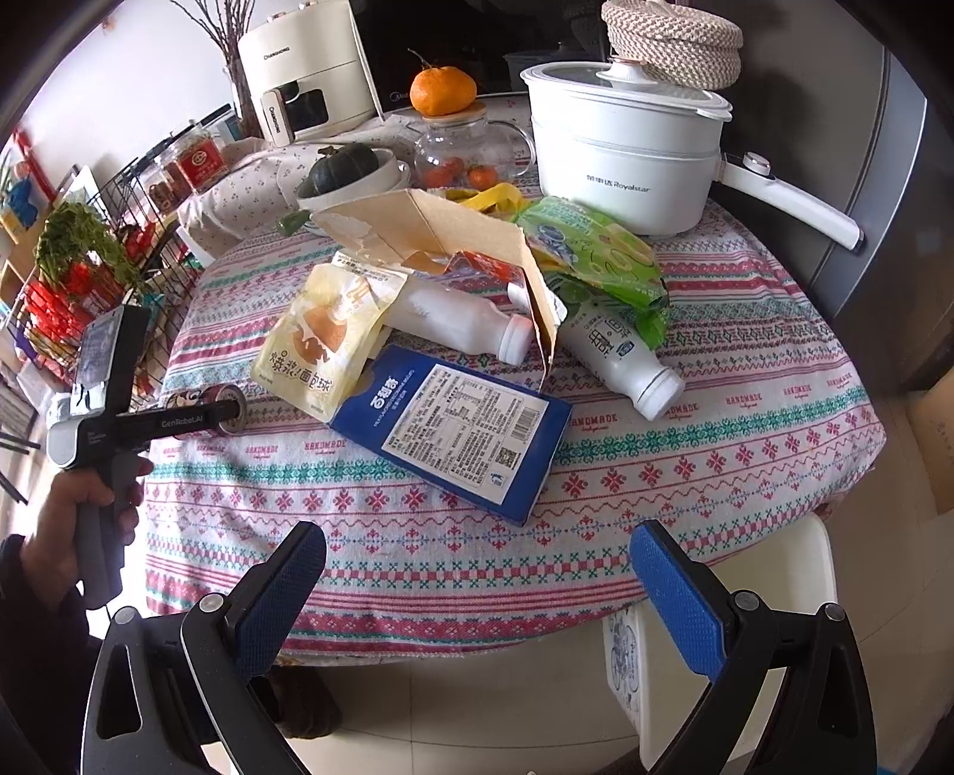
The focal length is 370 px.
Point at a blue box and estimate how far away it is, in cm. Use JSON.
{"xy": [482, 437], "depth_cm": 24.3}
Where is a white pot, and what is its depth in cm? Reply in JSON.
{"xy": [627, 146], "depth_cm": 24.9}
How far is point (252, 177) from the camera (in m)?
0.46
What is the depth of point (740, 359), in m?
0.27
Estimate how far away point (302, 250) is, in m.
0.44
